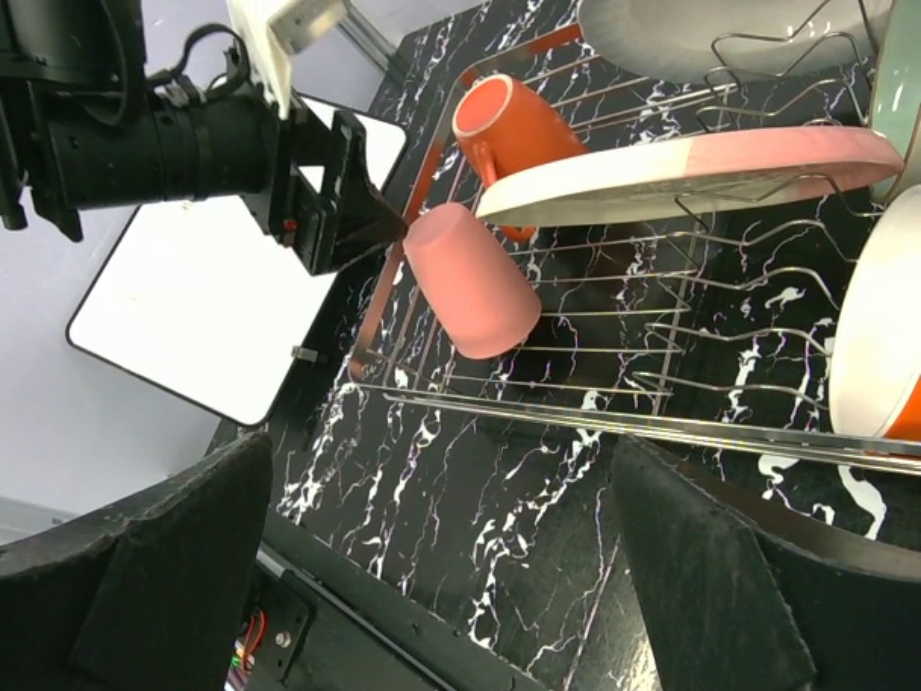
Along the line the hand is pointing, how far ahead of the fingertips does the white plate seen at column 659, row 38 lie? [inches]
12.8 in.
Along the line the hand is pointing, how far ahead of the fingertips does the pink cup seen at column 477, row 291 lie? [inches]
9.5 in.
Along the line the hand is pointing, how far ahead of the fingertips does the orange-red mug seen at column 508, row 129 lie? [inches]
13.3 in.
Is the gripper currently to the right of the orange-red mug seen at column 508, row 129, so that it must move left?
No.
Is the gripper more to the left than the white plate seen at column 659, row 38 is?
Yes.
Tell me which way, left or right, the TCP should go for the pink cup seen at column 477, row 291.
Right.
